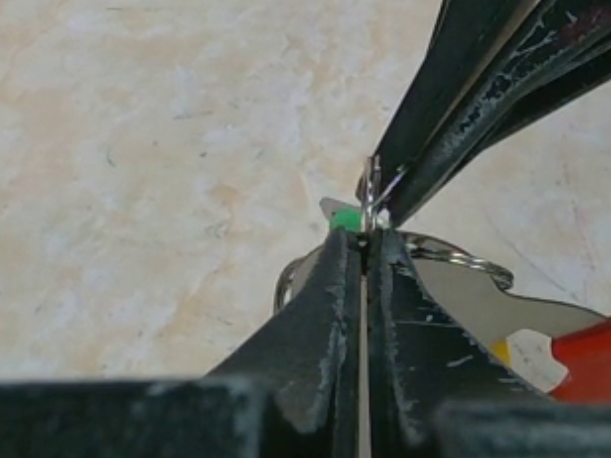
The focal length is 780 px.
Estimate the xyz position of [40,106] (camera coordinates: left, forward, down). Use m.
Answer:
(0.173, 0.516, -0.081)

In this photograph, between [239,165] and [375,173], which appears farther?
[239,165]

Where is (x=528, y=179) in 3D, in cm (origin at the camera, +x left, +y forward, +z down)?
(-11.5, 39.2, -2.6)

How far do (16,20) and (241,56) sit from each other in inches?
8.04

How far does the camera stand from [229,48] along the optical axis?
0.522 m

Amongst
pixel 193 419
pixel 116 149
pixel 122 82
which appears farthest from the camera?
pixel 122 82

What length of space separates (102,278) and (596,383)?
28.8 centimetres

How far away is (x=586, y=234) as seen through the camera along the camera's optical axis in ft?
1.188

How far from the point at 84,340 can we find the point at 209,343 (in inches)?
2.45

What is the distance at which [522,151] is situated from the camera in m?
0.406

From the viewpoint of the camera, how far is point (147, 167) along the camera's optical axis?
455 millimetres

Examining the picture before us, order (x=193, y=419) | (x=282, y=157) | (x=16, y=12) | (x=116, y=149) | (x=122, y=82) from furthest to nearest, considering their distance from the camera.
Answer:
(x=16, y=12), (x=122, y=82), (x=116, y=149), (x=282, y=157), (x=193, y=419)

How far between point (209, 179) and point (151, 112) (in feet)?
0.266

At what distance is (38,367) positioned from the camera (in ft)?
1.228

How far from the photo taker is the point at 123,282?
0.399m

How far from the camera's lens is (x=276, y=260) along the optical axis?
0.390 metres

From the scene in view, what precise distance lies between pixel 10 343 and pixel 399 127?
0.292 metres

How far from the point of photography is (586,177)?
386 mm

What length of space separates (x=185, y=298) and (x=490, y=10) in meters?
0.275

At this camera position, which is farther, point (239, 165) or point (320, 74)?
point (320, 74)

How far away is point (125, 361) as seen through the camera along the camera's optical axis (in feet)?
1.204

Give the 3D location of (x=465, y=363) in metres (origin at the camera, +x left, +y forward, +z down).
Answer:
(-0.018, 0.086, 0.015)

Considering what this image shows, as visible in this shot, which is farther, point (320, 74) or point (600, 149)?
point (320, 74)
